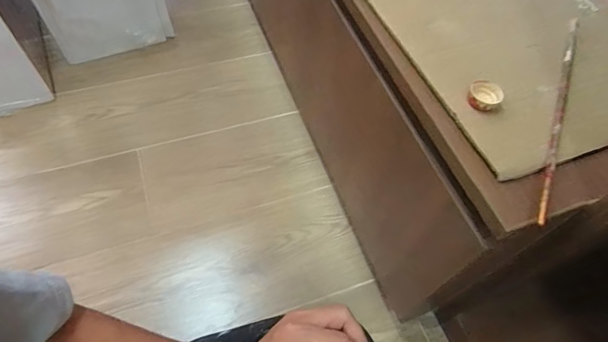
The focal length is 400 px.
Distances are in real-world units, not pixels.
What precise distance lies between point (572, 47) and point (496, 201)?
223 millimetres

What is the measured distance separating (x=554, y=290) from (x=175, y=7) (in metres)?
1.055

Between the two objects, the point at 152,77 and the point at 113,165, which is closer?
the point at 113,165

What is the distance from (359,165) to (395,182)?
12.1cm

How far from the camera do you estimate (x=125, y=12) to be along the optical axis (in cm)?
89.1

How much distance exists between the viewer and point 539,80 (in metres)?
0.408

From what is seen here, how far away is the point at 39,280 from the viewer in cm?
32.8

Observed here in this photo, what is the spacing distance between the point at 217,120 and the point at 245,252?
1.003 feet

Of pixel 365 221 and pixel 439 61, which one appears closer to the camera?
pixel 439 61

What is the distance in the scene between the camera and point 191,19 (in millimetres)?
1030

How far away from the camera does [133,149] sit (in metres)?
0.806

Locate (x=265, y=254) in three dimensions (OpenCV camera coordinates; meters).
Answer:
(-0.069, 0.148, 0.703)

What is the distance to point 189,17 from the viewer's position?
103.7 centimetres

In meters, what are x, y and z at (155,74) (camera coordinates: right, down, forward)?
(-0.342, -0.224, 0.913)

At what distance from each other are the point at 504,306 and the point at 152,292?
1.856 feet

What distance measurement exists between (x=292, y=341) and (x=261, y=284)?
0.337m

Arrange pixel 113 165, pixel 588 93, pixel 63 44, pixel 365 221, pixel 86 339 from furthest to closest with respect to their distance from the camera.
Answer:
pixel 63 44 → pixel 113 165 → pixel 365 221 → pixel 588 93 → pixel 86 339

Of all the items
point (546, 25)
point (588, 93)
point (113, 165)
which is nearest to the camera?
point (588, 93)

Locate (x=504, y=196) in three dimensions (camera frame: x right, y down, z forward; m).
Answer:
(0.172, 0.022, 0.340)

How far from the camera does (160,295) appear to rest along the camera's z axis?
0.656 meters

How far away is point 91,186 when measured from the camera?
755 millimetres

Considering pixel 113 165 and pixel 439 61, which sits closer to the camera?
pixel 439 61

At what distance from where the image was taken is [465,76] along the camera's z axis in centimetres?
40.1
